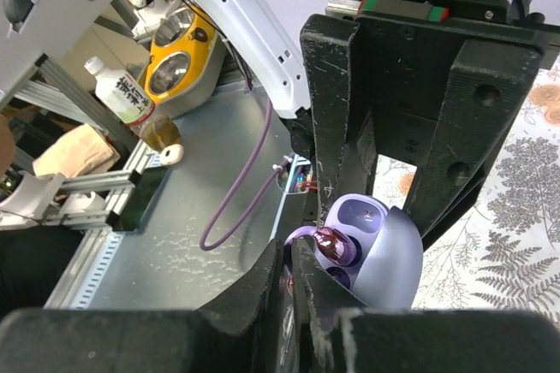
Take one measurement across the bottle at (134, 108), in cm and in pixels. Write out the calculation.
True span ≈ 7.0 cm
Edges: (122, 120), (148, 96)
Span in the image = √((148 - 122)² + (120 - 96)²) = 35 px
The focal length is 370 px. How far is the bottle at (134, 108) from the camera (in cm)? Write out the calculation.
Distance from the camera = focal length · true span / span in the image = 370 · 7.0 / 35 = 74.0 cm
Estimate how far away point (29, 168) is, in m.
1.587
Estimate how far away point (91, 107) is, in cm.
190.2
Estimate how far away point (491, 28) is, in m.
0.111
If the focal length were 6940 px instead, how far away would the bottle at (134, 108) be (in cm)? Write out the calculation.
Distance from the camera = focal length · true span / span in the image = 6940 · 7.0 / 35 = 1388.0 cm
